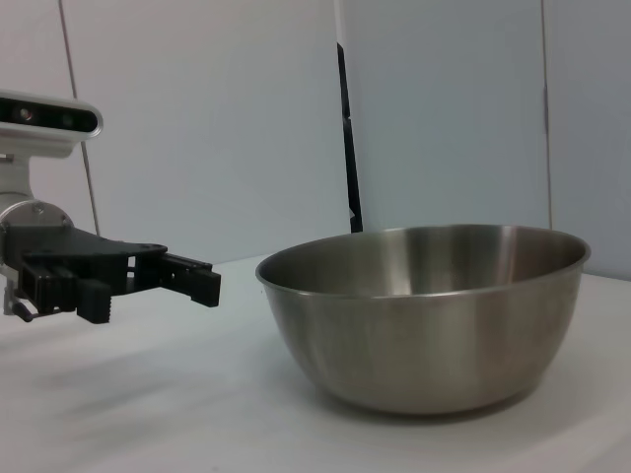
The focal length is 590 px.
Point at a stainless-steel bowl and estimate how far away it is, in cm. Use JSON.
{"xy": [430, 319], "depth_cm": 31.4}
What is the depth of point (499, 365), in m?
0.332
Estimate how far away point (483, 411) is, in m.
0.373
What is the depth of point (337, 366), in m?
0.349
